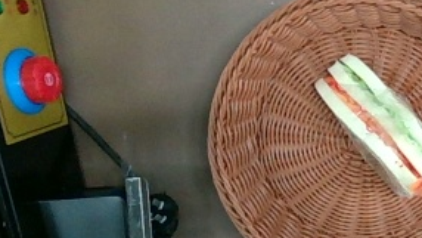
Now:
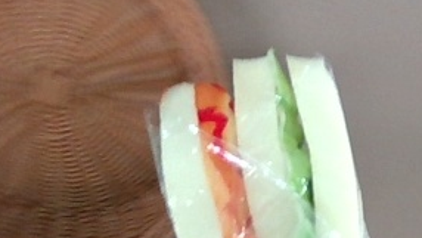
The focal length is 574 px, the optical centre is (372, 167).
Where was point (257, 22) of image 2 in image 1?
out of view
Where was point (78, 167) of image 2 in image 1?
[378, 205]
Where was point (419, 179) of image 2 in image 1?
out of view
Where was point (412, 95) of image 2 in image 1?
out of view
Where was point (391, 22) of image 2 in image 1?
out of view
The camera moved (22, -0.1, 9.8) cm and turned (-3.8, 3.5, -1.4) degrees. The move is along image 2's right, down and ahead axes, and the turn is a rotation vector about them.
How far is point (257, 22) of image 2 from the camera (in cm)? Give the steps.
Match in image 1: out of view, so can't triangulate
Depth ≈ 46.5 cm
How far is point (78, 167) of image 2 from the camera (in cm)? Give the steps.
Match in image 1: (378, 205)
Lens distortion: small
Without the rotation = (378, 205) rotated by (3.8, -3.5, 1.4) degrees = (342, 167)
Disparity in x = 342 - 78 = 264 px
Pixels from centre = 342 - 372 = -30 px
Depth = (focal length * move right - pixels from centre * move ahead) / disparity = (574 * 22 - (-30) * 9.8) / 264 = (12628 - (-294)) / 264 = 12922 / 264 = 48.9 cm
